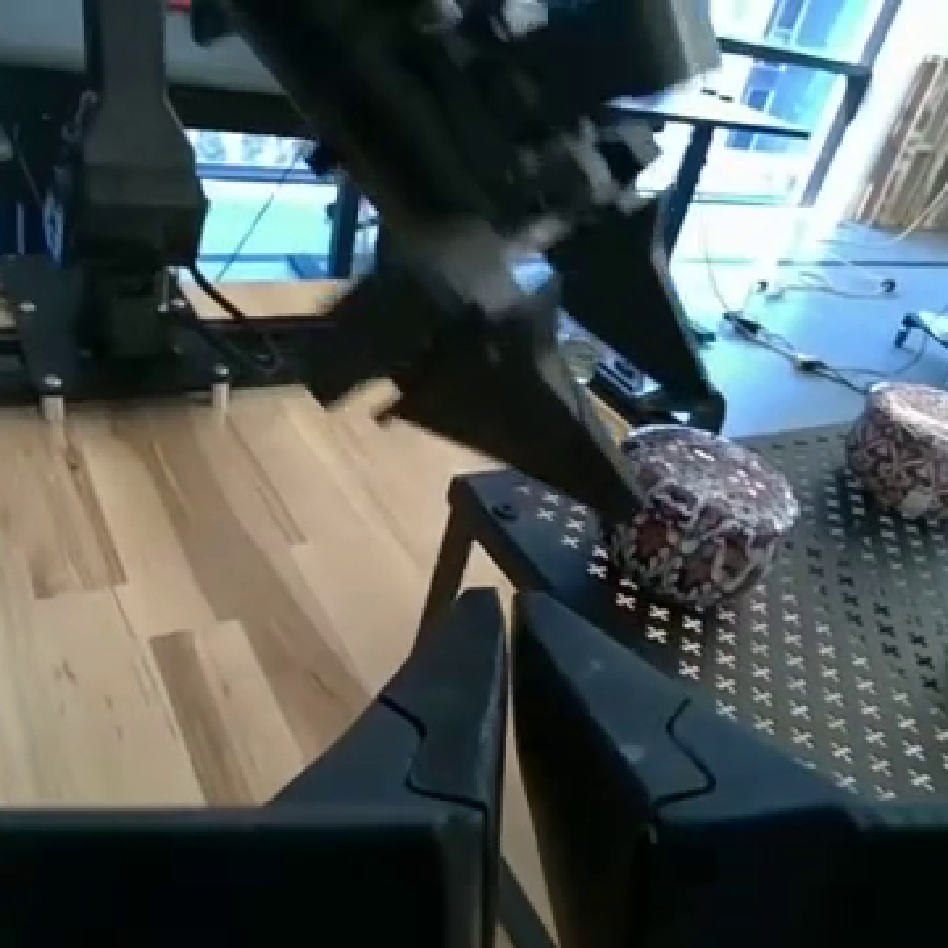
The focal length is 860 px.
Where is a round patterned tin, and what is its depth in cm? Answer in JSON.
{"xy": [693, 549], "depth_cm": 27.0}
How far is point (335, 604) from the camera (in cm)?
44.6
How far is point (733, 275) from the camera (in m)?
3.903
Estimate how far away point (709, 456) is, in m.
0.285
